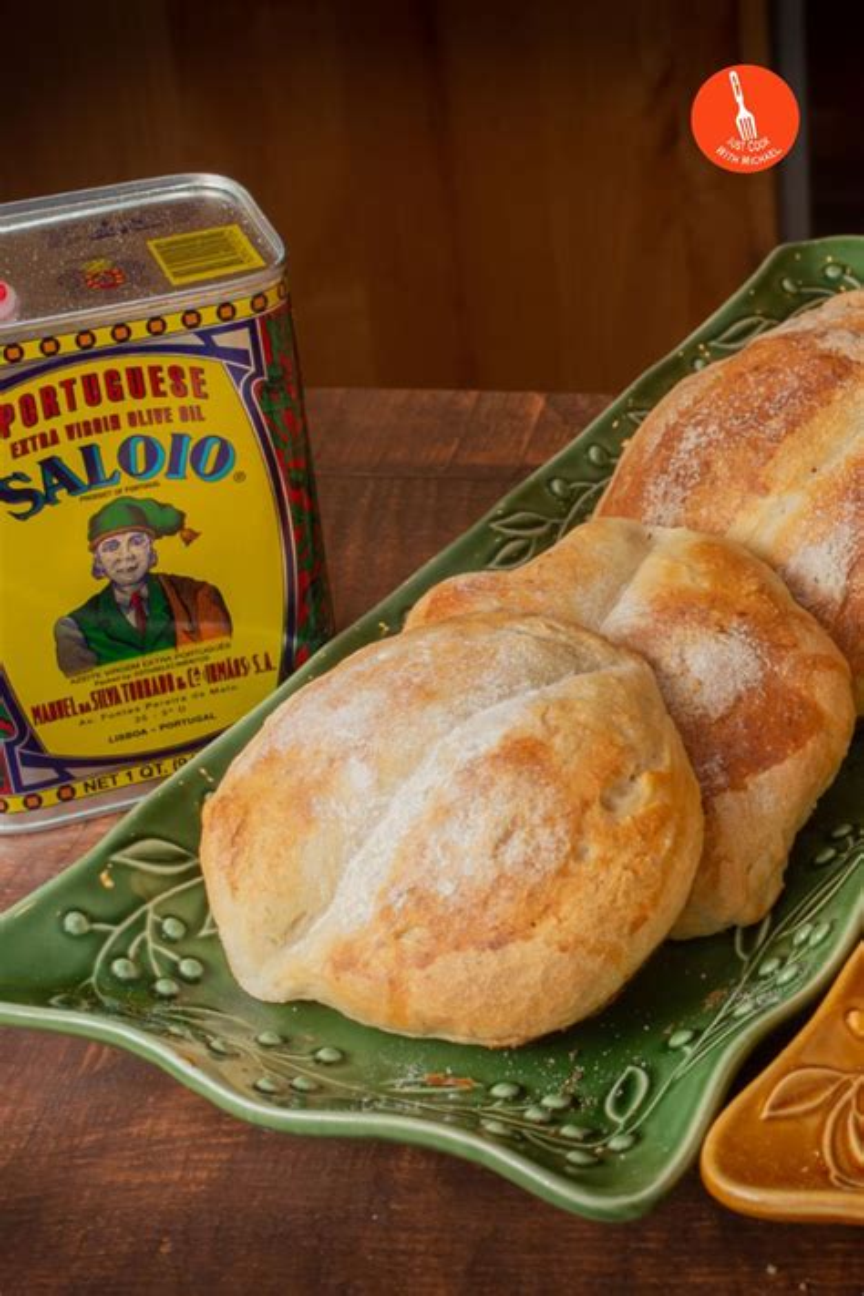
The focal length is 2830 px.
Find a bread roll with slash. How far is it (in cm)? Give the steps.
Pixel: (456, 832)
Edges: (212, 908), (686, 762)
Size in the image = √((686 − 212)² + (908 − 762)²) = 496 px
True size ≈ 13.8 cm
Distance from the camera = focal length × true size ÷ size in the image = 2830 × 13.8 ÷ 496 = 78.7 cm
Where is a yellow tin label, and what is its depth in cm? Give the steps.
Pixel: (205, 254)
Edges: (155, 257), (263, 257)
Size in the image = 263 − 155 = 108 px
True size ≈ 3.4 cm
Distance from the camera = focal length × true size ÷ size in the image = 2830 × 3.4 ÷ 108 = 89.1 cm
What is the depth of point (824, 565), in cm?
88.8
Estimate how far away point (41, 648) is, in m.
0.908
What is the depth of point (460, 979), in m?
0.773
